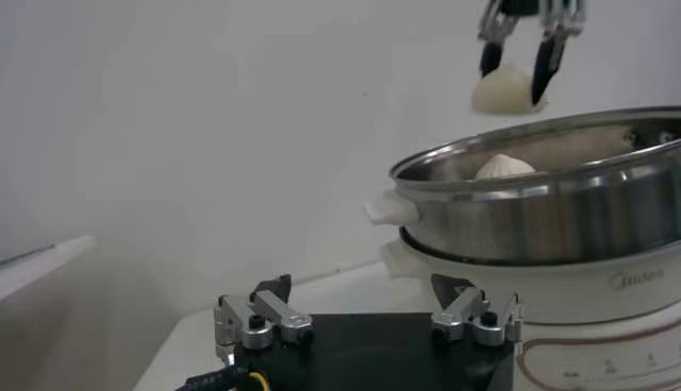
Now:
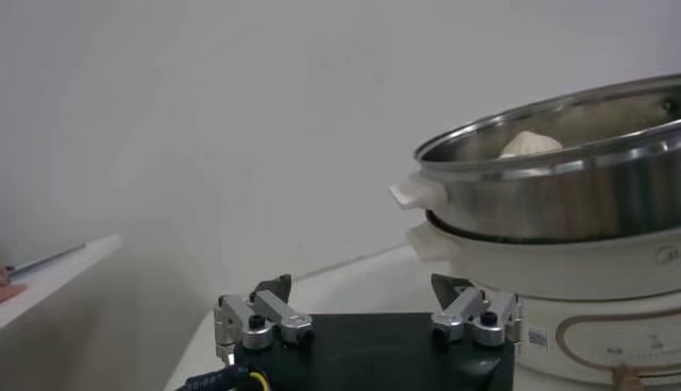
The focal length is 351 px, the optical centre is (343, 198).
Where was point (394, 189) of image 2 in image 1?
[367, 205]
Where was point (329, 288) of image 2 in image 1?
[304, 299]
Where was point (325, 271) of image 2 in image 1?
[302, 281]
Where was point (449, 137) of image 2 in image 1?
[426, 156]
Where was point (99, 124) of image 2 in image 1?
[80, 121]
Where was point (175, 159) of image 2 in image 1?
[156, 161]
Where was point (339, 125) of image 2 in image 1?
[324, 137]
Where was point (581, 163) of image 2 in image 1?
[546, 188]
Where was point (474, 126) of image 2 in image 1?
[450, 147]
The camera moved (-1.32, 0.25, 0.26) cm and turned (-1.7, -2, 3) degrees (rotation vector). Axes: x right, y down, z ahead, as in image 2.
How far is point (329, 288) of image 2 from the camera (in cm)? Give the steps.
Same point in image 1: (304, 299)
Lens distortion: small
With the camera's turn undone = (304, 299) rotated by (1.7, 2, -3) degrees = (322, 289)
Shift in x = 322 − 329 = -7 px, too small to triangulate
Depth by eye ≈ 62.6 cm
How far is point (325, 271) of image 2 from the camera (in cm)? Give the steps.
Same point in image 1: (302, 281)
Lens distortion: small
With the camera's turn undone = (302, 281) rotated by (1.7, 2, -3) degrees = (319, 272)
Shift in x = 319 − 325 = -6 px, too small to triangulate
Depth by eye ≈ 69.9 cm
